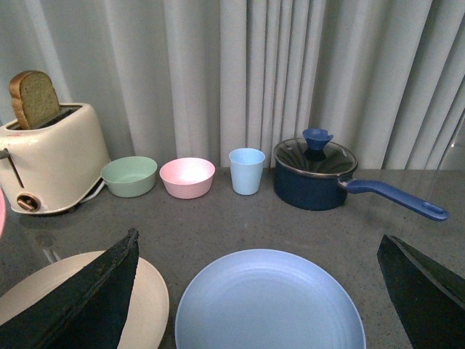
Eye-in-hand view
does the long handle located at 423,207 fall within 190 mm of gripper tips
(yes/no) no
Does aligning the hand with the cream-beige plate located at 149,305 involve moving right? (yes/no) no
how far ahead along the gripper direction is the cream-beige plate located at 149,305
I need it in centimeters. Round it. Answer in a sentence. Along where the gripper points, the separation between its tips and the cream-beige plate located at 149,305 is 16 cm.
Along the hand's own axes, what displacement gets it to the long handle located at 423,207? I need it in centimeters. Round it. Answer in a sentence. The fingertips will meet the long handle located at 423,207 after a gripper-frame move of 28 cm right, 18 cm down and 27 cm forward.
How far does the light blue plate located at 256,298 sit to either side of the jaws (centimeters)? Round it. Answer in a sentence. I need to move sideways to line up with the light blue plate located at 256,298, and the move is 2 cm right.
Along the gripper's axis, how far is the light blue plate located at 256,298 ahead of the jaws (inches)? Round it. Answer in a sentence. Moving straight along its axis, the tool tip reaches the level of the light blue plate located at 256,298 after 7 in.
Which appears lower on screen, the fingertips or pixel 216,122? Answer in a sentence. In the frame, the fingertips appear lower than pixel 216,122.
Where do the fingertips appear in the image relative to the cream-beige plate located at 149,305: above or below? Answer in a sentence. The fingertips appear above the cream-beige plate located at 149,305 in the image.
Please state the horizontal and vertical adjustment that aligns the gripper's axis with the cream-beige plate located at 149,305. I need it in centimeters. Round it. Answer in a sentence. Aligning the claw with the cream-beige plate located at 149,305 in the end effector's frame takes 12 cm left and 26 cm down.
